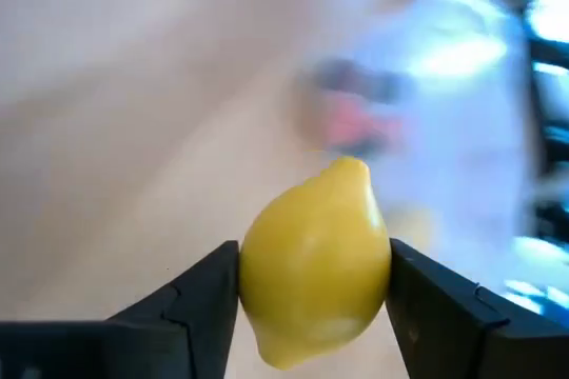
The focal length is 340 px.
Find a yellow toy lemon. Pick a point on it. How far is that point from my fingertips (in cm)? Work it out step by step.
Where the fingertips would meet: at (304, 252), depth ≈ 11.0 cm
Yellow toy lemon: at (315, 259), depth ≈ 8.4 cm
Ahead = object depth − fingertip depth = 8.4 − 11.0 = -2.6 cm
Right of the fingertips ≈ 0.0 cm
Down from the fingertips ≈ -0.3 cm
Straight-line distance = √(ahead² + right² + down²) = √((-2.6)² + 0.0² + (-0.3)²) = 2.6 cm
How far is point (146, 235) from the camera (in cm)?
15.2
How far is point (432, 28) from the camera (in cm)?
33.4
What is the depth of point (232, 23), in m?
0.180
